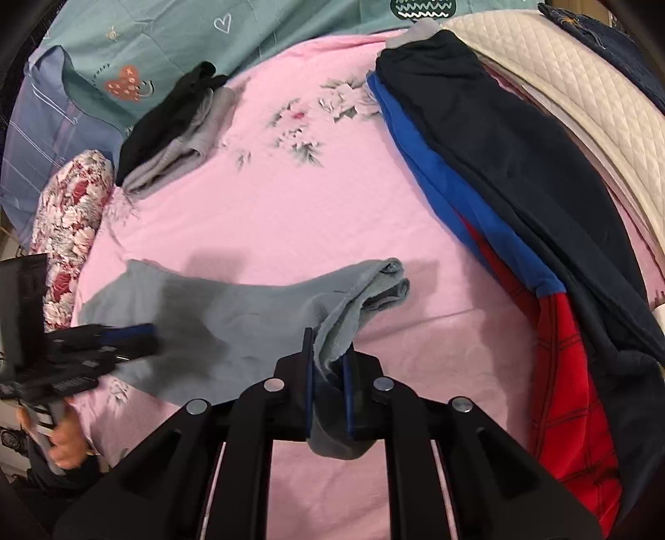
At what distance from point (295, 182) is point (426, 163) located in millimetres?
139

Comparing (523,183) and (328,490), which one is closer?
(328,490)

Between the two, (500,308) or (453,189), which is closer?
(500,308)

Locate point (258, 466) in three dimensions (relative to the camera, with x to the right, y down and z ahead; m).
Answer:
(-0.017, 0.045, 0.045)

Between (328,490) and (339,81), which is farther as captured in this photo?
(339,81)

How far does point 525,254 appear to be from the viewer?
13.2 centimetres

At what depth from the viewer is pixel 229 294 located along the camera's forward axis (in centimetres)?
22.4

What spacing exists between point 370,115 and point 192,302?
0.30 m

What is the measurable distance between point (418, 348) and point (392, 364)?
0.83 inches

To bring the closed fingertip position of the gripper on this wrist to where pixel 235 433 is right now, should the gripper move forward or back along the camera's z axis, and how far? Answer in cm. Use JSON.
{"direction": "back", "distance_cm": 7.4}

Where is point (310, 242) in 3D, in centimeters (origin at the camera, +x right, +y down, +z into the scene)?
(-1.8, -2.8, 22.9)

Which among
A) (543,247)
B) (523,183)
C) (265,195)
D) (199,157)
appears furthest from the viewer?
(199,157)

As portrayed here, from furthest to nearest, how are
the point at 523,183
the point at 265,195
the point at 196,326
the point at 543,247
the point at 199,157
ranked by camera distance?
the point at 199,157 → the point at 265,195 → the point at 196,326 → the point at 523,183 → the point at 543,247

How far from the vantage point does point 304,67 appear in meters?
0.36

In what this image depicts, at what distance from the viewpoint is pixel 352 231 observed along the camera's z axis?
0.22 meters

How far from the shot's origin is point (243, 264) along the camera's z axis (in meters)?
0.24

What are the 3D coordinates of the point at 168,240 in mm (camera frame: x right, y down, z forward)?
(-231, -47, 314)

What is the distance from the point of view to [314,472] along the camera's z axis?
13.6cm

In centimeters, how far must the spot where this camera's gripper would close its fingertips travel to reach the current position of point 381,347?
5.5

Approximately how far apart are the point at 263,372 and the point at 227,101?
45.2cm

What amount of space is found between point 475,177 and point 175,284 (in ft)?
1.05

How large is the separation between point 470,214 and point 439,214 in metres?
0.03

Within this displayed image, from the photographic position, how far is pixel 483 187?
0.17 m

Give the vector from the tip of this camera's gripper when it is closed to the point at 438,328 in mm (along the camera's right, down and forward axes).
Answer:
(73, 1, 34)

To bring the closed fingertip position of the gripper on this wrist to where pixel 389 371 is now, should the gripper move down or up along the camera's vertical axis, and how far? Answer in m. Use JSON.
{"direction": "down", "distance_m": 0.029}

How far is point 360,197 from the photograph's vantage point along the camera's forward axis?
232 millimetres

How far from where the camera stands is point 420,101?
22.8 centimetres
